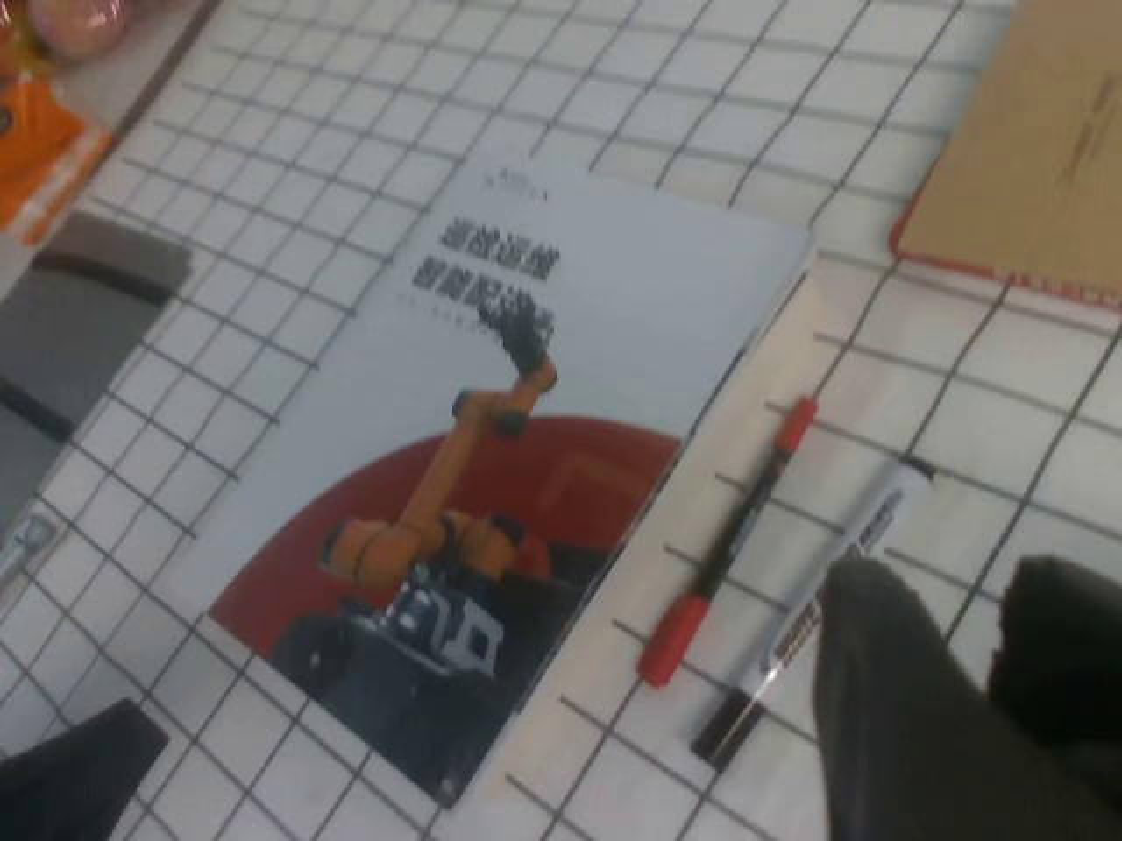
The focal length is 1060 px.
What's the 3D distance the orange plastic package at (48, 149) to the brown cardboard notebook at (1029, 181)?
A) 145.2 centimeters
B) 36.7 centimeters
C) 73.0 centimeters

C)

